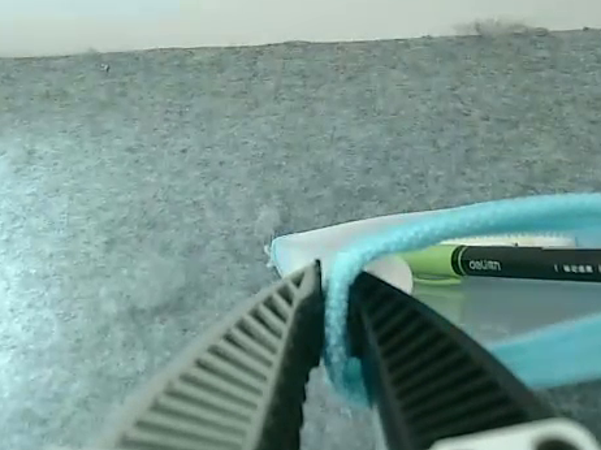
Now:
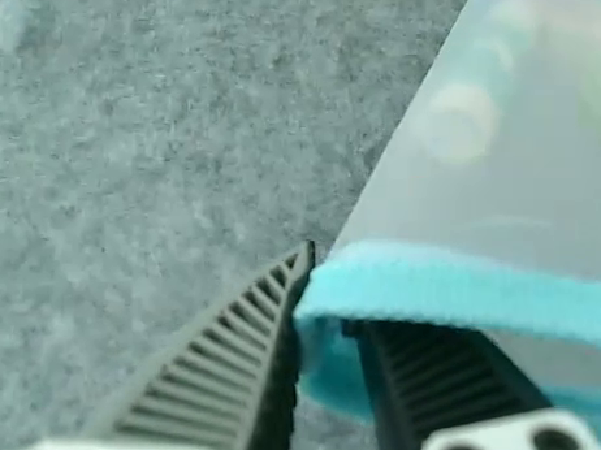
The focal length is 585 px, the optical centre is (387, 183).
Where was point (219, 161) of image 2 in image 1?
hidden
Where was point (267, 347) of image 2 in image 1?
on the gripper
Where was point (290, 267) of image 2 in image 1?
on the gripper
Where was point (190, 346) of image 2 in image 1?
on the gripper
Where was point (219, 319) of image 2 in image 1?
on the gripper
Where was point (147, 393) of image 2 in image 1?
on the gripper
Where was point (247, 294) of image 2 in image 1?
on the gripper
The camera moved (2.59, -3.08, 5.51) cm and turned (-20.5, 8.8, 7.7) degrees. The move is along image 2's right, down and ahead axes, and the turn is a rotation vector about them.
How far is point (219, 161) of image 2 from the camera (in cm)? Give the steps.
Same point in image 1: hidden, so can't triangulate
Depth ≈ 21.7 cm
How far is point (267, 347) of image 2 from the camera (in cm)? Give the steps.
Same point in image 1: it moves with the camera, so can't triangulate
Depth ≈ 9.7 cm
